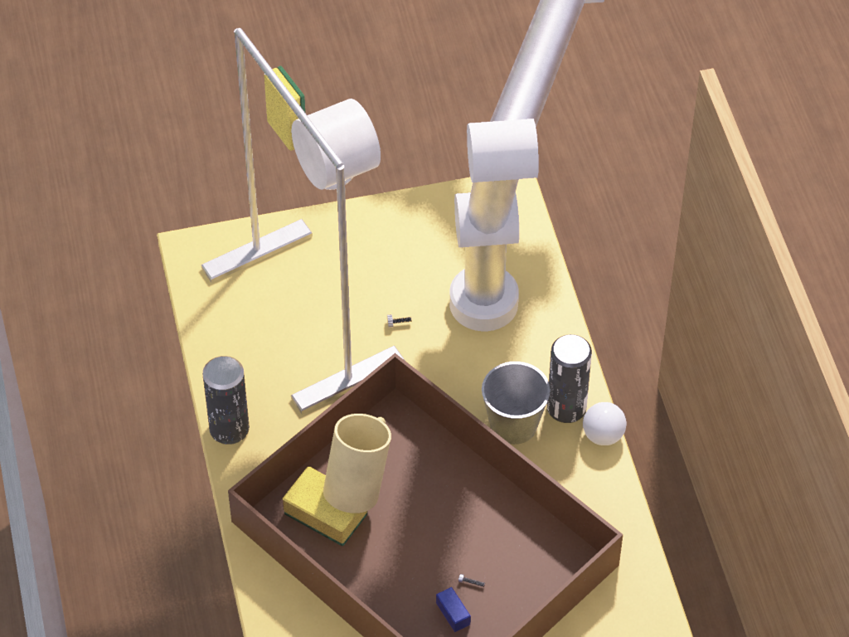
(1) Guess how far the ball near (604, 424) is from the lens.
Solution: The ball near (604, 424) sits about 10.5 feet away.
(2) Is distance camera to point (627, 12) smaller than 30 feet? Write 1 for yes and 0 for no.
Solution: 1
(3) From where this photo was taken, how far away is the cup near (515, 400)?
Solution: That's 10.7 feet.
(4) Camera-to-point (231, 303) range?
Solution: It's roughly 11.1 feet from the lens.
